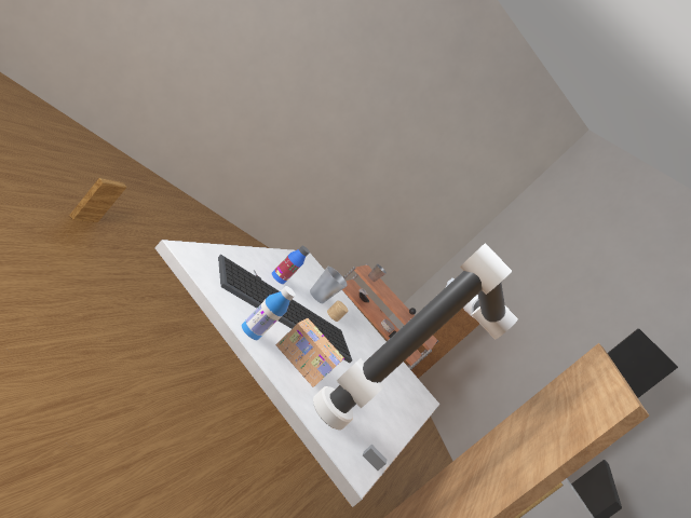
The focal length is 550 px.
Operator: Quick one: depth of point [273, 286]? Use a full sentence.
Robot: The distance from the camera to point [273, 286] is 1.50 m.
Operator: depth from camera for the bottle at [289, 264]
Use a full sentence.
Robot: Along the camera's viewing axis, the bottle at [289, 264] is 1.53 m out.
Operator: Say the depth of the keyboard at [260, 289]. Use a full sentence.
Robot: Looking through the camera, the keyboard at [260, 289] is about 1.38 m away.
